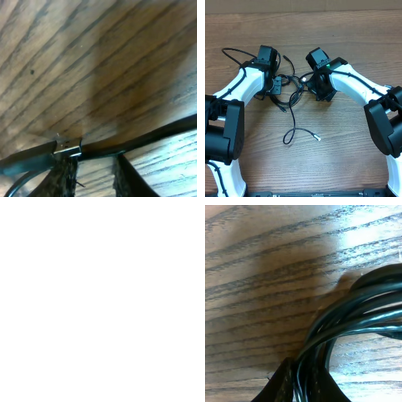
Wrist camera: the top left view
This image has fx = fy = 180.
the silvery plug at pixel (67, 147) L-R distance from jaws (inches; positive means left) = 0.6
